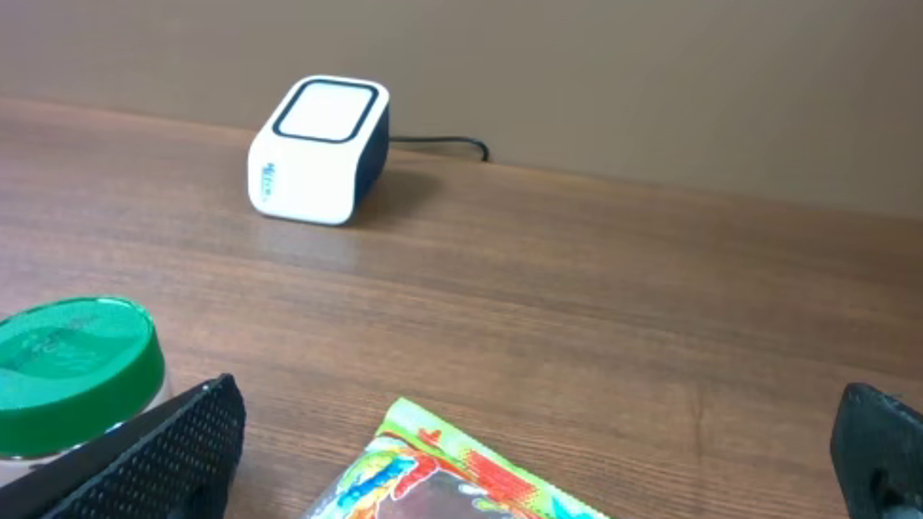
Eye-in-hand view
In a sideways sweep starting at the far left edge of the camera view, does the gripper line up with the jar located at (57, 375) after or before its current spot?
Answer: Before.
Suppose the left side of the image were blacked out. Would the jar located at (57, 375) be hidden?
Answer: Yes.
